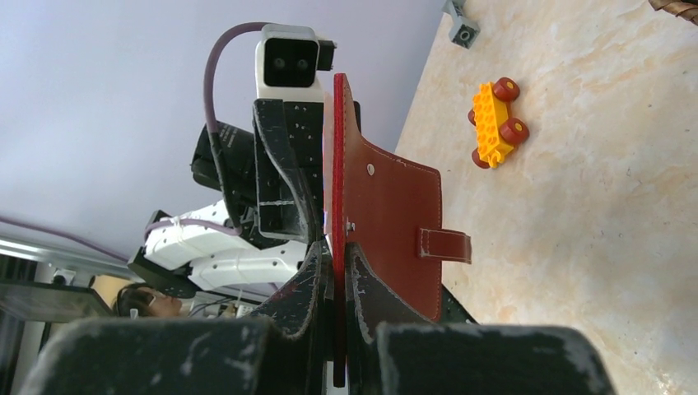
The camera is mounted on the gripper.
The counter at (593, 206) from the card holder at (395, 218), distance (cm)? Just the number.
18.4
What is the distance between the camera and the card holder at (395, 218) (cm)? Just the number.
18.9
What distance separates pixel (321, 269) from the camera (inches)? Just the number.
4.3
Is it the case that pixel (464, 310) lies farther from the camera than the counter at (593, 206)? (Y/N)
Y
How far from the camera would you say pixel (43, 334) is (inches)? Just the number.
126.5
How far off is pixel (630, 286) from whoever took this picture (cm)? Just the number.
23.1
